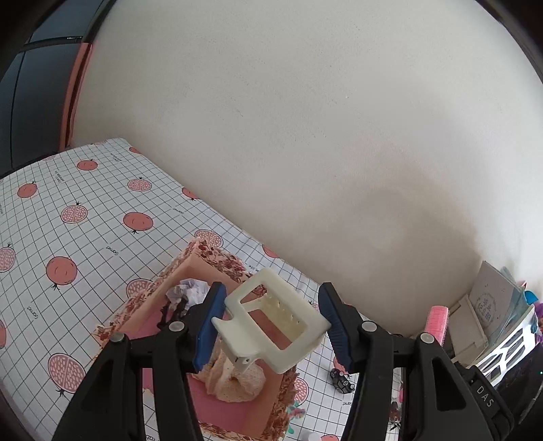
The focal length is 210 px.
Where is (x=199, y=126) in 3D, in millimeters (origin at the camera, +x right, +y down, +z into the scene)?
(-218, -327, 549)

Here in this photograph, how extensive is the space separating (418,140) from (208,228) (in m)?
0.580

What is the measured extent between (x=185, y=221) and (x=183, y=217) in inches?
0.50

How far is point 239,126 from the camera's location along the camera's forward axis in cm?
51.5

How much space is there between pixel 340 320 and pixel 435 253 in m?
0.600

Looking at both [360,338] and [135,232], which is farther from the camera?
[135,232]

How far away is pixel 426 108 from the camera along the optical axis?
0.334 meters

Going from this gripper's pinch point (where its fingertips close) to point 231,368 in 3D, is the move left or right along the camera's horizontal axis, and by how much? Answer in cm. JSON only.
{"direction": "left", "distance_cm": 5.3}

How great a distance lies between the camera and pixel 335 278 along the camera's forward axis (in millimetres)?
621

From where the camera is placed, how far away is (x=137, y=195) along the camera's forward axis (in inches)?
17.77

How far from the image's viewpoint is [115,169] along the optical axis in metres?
0.463

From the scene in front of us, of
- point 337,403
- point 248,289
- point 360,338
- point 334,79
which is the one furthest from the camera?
point 334,79

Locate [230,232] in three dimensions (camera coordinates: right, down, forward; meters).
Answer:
(-0.106, -0.003, 0.545)

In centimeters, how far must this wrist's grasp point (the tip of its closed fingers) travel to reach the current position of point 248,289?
2.5

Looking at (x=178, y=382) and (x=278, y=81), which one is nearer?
(x=178, y=382)

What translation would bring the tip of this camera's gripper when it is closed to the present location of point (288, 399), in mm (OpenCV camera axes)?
(23, 171, 67)

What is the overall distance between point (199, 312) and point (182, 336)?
0.018 meters

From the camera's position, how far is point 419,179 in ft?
1.372

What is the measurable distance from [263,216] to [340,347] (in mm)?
546

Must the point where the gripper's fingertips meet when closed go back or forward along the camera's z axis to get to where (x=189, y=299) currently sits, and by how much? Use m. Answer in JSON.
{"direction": "forward", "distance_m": 0.151}

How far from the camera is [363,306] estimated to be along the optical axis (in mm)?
631

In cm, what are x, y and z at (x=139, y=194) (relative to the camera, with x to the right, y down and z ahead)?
(-34.0, -10.0, 45.8)

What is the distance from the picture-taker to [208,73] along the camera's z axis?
464mm

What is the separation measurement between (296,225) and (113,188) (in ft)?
1.704

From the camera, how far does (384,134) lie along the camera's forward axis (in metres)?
0.408

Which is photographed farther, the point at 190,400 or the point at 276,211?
the point at 276,211

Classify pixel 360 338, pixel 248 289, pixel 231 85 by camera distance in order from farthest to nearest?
pixel 231 85, pixel 248 289, pixel 360 338
